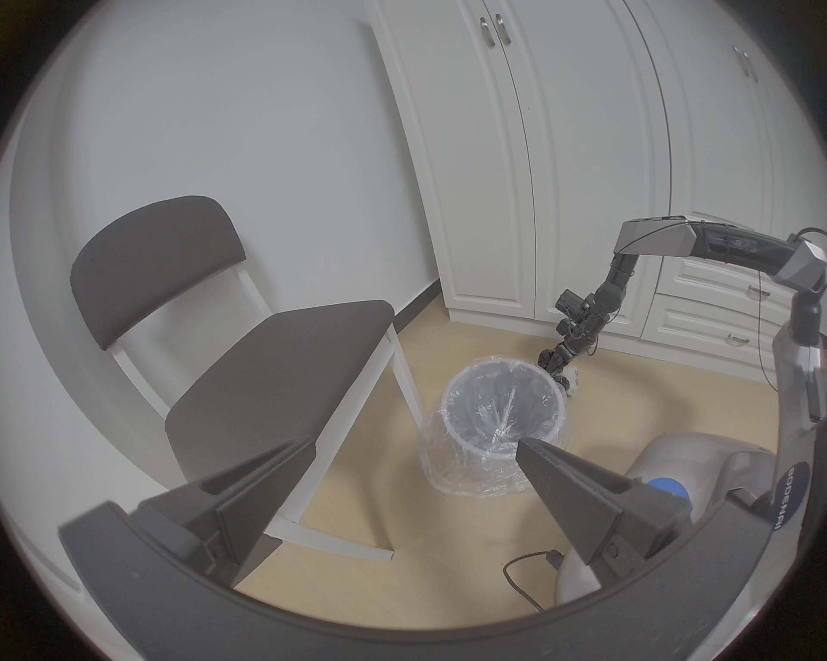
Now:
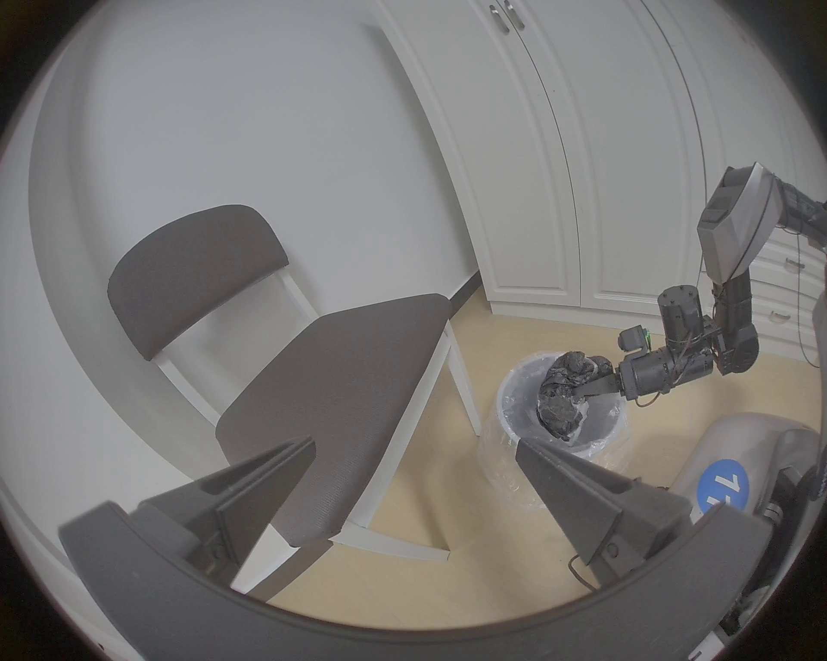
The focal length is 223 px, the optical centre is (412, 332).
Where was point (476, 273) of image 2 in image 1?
[436, 280]
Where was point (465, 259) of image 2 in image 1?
[427, 267]
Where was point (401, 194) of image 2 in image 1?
[368, 196]
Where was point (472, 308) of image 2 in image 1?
[431, 314]
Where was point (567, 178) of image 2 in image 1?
[529, 195]
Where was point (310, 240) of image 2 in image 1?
[271, 236]
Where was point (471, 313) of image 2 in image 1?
[429, 319]
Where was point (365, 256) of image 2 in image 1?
[326, 255]
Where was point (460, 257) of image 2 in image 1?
[422, 265]
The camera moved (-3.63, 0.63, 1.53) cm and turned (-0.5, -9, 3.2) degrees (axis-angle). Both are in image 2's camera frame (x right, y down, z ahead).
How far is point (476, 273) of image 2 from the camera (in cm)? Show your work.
Match in image 1: (436, 280)
Lens distortion: small
Without the rotation = (436, 280) rotated by (0.5, 9, -3.2) degrees = (469, 274)
Parallax in x = 469 - 476 = -7 px, too small to triangulate
Estimated depth ≈ 128.4 cm
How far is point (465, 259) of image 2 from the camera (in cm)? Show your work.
Match in image 1: (427, 267)
Lens distortion: small
Without the rotation = (427, 267) rotated by (0.5, 9, -3.2) degrees = (459, 262)
Parallax in x = 459 - 465 = -6 px, too small to triangulate
Estimated depth ≈ 120.0 cm
